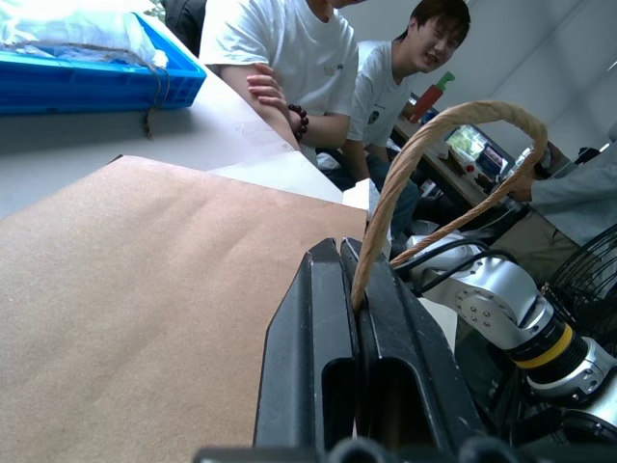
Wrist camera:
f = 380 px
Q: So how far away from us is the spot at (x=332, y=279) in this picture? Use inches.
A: About 2.8 inches from the camera.
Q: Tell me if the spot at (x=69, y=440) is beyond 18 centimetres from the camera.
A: no
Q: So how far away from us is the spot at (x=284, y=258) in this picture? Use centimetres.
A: I'd estimate 19.2 centimetres.
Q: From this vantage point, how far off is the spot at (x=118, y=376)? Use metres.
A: 0.137 metres from the camera.
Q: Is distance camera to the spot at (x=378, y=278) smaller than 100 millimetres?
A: yes
